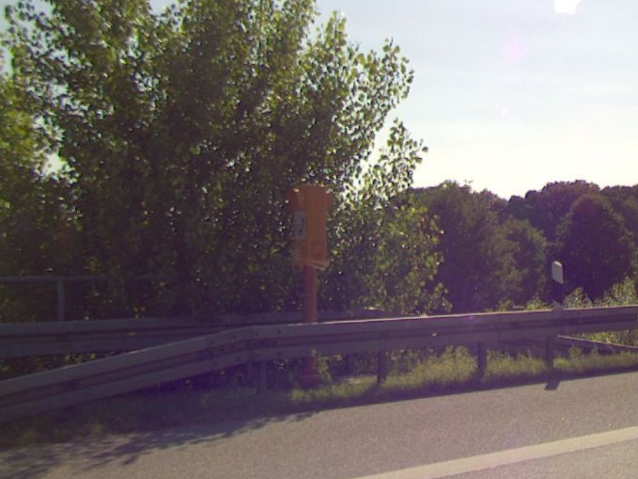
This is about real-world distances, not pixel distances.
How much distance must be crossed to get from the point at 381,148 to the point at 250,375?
3.71 m

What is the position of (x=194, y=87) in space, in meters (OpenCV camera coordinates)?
(-1.33, -1.62, 10.71)

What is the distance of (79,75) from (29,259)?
7.63 feet

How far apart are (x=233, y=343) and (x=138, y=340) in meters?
1.55

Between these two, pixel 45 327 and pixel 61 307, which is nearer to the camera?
pixel 45 327

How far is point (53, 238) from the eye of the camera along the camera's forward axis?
9.69m

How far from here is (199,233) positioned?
36.0ft

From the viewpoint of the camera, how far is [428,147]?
12656 mm

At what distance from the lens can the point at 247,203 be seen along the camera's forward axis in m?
10.5

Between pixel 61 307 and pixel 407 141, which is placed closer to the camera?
pixel 61 307

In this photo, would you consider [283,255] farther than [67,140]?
Yes

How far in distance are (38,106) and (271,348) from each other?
4389 millimetres

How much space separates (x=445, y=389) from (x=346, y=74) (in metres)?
4.16

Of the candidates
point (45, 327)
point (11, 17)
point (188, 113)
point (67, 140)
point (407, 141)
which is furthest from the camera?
point (407, 141)

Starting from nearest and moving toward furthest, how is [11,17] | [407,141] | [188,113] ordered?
1. [188,113]
2. [11,17]
3. [407,141]

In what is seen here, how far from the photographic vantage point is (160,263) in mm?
10463

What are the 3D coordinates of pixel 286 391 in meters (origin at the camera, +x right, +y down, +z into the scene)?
(-0.30, 1.47, 9.61)

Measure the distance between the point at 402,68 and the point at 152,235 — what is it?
4354mm

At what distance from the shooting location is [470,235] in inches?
2841

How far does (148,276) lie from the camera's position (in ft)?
32.9

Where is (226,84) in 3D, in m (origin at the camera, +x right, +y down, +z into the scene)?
(-1.04, -1.75, 11.27)

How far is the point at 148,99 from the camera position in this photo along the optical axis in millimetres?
12921

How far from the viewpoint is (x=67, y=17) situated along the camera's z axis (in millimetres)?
11249
